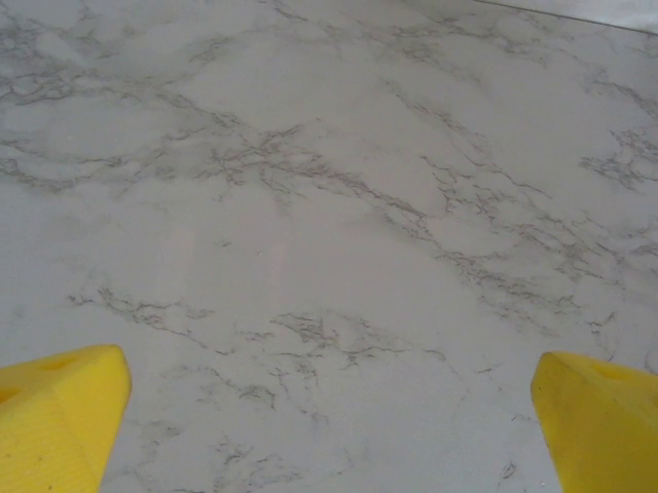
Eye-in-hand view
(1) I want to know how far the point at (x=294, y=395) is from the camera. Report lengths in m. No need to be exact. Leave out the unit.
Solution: 0.28
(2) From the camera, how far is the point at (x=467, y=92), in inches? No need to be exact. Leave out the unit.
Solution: 15
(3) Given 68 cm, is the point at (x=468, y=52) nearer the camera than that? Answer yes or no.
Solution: Yes.
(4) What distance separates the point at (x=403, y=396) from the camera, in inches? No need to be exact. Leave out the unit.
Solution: 11
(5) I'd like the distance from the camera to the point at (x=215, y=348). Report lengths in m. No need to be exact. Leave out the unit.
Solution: 0.28
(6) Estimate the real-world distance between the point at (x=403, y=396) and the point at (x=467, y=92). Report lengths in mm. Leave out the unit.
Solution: 273
